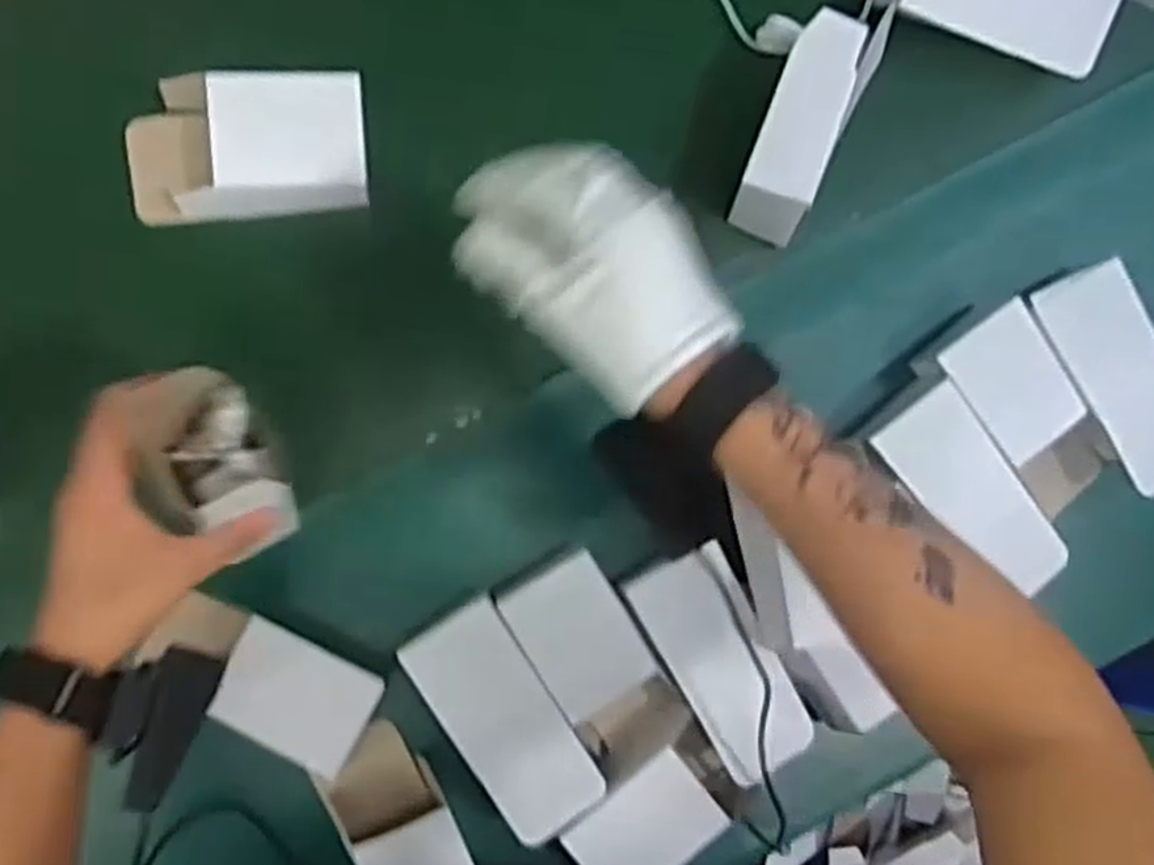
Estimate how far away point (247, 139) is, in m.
0.566
